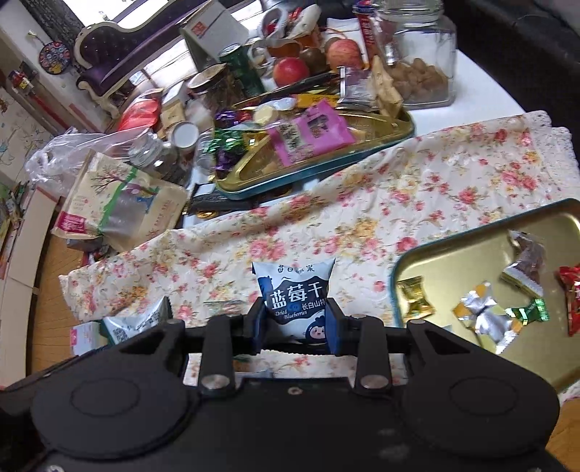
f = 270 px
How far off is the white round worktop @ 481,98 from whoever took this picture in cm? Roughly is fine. 35 centimetres
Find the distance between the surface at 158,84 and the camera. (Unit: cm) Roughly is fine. 199 centimetres
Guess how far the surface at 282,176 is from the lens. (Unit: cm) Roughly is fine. 34 centimetres
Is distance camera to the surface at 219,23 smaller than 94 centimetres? yes
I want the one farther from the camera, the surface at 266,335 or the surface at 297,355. the surface at 297,355
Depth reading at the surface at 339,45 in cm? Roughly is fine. 42 centimetres
